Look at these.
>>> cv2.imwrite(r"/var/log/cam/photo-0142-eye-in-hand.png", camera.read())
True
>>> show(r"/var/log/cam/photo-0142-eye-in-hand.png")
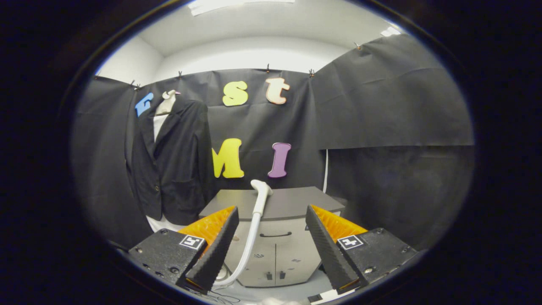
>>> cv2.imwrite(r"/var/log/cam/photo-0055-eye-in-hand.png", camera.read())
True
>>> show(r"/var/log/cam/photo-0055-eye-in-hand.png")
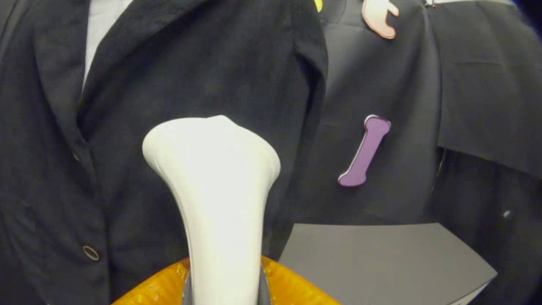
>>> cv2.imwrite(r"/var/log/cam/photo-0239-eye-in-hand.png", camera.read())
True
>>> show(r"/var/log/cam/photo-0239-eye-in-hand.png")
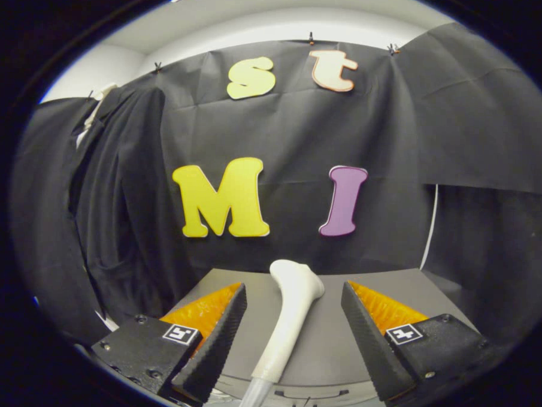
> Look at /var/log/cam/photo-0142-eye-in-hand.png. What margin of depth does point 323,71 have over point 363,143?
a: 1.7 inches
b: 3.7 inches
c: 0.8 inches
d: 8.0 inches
d
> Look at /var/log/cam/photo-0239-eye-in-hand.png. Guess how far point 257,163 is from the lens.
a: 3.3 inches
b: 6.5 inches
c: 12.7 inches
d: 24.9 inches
d
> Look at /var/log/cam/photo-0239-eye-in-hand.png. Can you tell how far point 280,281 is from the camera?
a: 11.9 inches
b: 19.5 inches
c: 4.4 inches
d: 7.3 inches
a
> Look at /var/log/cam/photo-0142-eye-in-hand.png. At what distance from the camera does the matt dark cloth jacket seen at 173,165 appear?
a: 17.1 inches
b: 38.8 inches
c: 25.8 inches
a
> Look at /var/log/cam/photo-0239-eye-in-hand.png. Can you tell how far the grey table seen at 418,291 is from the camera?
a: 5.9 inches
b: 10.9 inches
b
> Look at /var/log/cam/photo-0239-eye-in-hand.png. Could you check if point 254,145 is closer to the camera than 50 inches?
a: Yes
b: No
a
